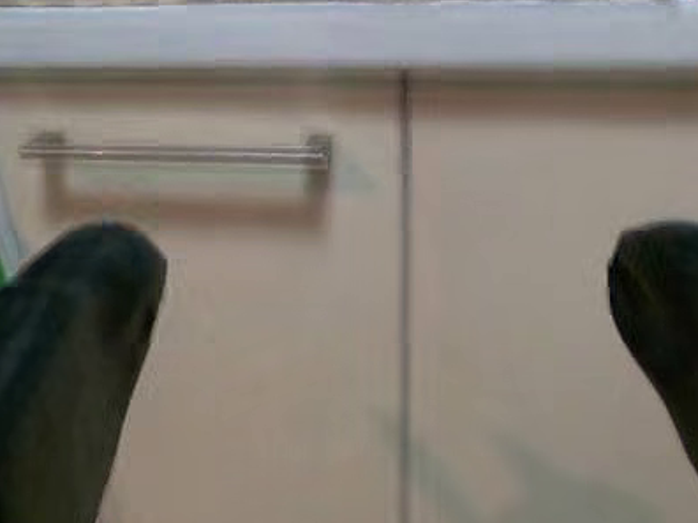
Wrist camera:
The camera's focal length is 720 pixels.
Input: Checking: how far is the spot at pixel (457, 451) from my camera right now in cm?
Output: Approx. 52.7 cm
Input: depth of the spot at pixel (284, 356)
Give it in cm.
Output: Approx. 50.2 cm
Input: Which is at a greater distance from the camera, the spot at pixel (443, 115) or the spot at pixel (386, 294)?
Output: The spot at pixel (386, 294)
